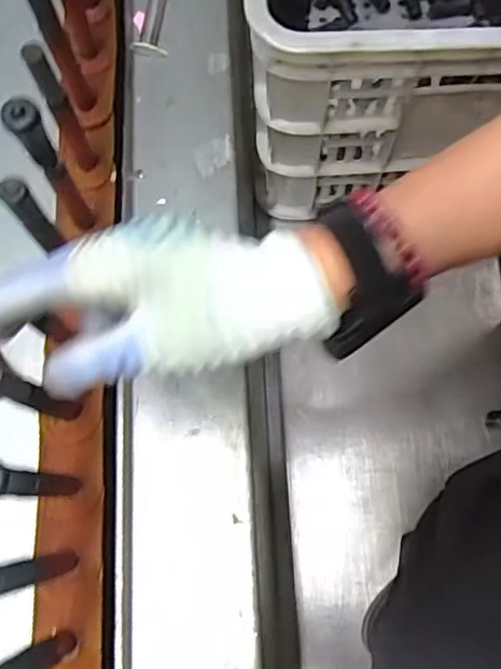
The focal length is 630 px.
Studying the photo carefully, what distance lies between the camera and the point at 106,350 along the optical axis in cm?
31.4

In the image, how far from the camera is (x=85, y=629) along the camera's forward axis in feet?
1.38

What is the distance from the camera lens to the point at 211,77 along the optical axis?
0.56 meters

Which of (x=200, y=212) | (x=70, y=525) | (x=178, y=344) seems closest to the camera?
(x=178, y=344)

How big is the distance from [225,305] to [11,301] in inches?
4.05

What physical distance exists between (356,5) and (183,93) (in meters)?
0.35

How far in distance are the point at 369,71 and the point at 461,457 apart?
0.39 m

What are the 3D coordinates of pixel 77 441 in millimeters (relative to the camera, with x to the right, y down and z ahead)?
(-124, 76, 452)

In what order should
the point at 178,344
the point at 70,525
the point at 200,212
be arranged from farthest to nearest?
the point at 200,212
the point at 70,525
the point at 178,344

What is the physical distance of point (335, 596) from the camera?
61.1 centimetres

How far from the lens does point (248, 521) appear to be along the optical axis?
17.90 inches

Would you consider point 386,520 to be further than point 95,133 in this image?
Yes

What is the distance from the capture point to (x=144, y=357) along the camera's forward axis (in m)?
0.31

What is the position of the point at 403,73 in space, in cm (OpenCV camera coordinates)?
(11.7, -19.9, 47.0)

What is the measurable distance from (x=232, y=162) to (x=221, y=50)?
12.1 centimetres

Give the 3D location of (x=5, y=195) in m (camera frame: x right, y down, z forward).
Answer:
(-0.136, -0.077, 0.348)

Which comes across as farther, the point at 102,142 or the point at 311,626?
the point at 311,626

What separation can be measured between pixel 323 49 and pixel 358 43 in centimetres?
2.4

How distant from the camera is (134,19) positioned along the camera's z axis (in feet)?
1.90

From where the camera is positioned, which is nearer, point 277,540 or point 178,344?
point 178,344

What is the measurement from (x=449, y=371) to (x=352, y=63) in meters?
0.37

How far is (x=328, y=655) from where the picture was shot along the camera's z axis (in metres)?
0.60

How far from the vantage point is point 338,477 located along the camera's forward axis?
639mm
